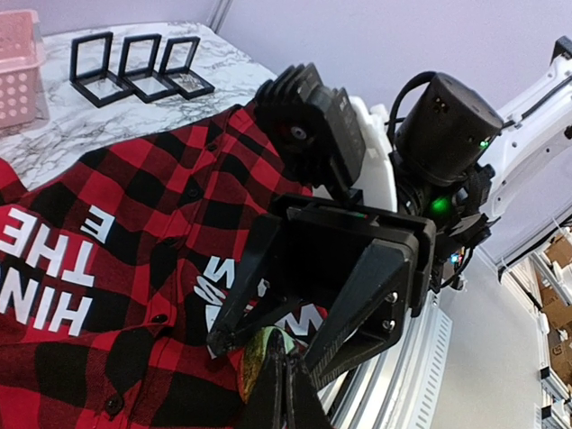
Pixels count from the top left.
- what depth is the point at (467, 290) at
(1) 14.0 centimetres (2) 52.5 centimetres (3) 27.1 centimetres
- 2
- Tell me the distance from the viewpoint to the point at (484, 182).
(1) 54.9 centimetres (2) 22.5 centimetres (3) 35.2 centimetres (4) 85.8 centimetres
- 2
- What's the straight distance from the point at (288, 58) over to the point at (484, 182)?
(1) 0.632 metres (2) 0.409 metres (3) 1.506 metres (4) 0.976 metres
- 1
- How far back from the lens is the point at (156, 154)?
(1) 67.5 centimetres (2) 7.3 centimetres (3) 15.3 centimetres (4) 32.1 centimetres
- 4
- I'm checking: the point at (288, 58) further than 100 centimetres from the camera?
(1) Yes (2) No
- 2
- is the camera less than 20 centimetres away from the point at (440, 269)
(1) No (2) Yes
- 1
